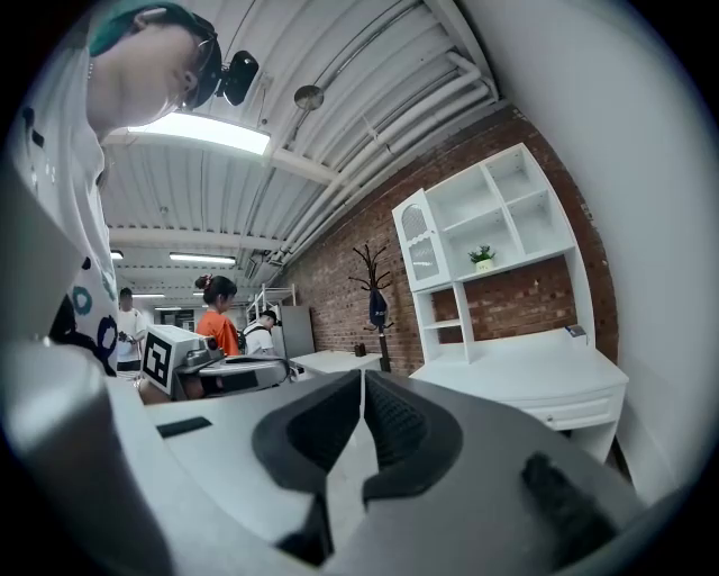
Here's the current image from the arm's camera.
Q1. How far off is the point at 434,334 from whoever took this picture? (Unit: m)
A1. 1.19 meters.

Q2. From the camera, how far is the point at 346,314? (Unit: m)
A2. 2.19 meters.

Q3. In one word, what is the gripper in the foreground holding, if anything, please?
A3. Nothing

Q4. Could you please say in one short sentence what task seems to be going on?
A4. A person wearing head-mounted gear seems to be operating hand-held grippers near a white desk, though the exact task isn't clear.

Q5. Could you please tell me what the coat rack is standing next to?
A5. The coat rack is standing next to the brick wall.

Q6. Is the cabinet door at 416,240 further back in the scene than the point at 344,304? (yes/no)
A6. No.

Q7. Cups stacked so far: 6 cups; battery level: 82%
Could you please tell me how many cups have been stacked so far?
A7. So far, 6 cups have been stacked.

